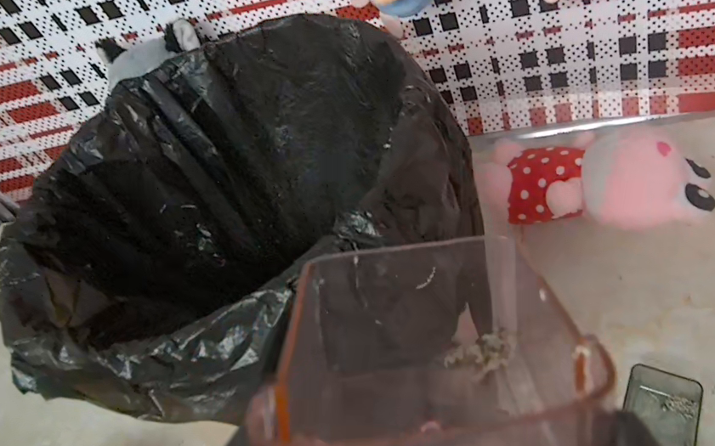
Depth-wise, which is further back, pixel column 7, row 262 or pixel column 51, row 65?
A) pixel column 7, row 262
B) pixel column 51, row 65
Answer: B
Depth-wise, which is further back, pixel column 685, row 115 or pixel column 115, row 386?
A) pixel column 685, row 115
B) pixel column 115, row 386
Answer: A
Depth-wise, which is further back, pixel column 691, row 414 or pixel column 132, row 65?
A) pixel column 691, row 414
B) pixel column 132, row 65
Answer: B
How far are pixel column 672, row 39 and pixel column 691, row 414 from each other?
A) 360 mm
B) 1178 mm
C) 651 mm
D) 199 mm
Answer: A
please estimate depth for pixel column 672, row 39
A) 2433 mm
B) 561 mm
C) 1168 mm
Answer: B
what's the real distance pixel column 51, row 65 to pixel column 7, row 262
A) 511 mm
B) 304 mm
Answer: A
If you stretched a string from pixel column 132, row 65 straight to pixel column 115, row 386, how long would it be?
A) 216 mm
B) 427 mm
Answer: B
